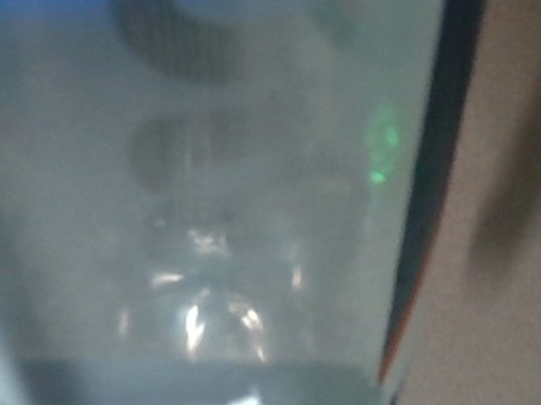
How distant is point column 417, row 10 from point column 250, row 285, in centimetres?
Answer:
approx. 4.7 centimetres
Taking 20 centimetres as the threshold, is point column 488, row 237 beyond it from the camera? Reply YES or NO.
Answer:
NO
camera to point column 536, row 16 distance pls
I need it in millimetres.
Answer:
approx. 121 millimetres
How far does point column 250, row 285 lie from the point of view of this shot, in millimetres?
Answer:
approx. 72 millimetres
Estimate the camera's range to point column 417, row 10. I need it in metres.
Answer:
approx. 0.098 metres
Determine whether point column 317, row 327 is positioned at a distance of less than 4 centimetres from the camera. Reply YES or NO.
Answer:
NO
